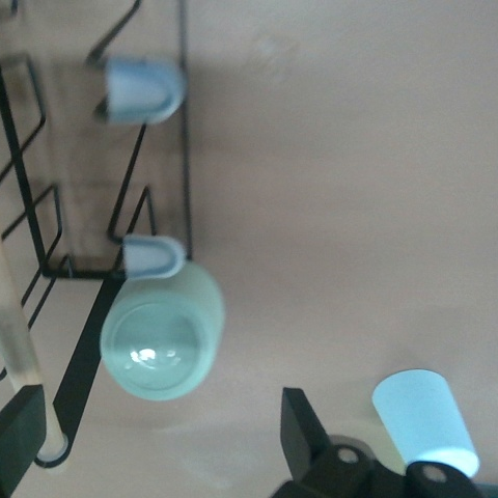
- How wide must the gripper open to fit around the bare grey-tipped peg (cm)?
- About 2.6cm.
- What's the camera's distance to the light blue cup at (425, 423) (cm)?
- About 36.6cm.
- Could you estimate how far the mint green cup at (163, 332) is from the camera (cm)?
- About 20.0cm.
